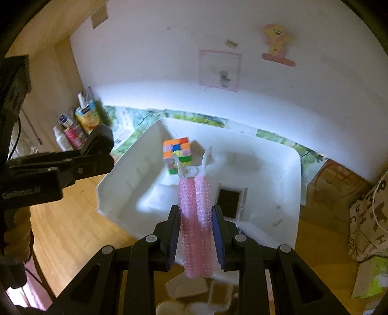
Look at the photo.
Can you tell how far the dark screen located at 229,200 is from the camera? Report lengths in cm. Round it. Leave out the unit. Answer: 26
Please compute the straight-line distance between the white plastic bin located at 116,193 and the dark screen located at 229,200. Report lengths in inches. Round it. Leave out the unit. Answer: 8
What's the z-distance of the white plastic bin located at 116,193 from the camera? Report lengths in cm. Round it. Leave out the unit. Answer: 26
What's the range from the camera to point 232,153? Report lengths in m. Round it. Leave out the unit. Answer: 0.32
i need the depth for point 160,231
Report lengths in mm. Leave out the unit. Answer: 85
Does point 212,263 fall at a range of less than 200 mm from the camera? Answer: yes
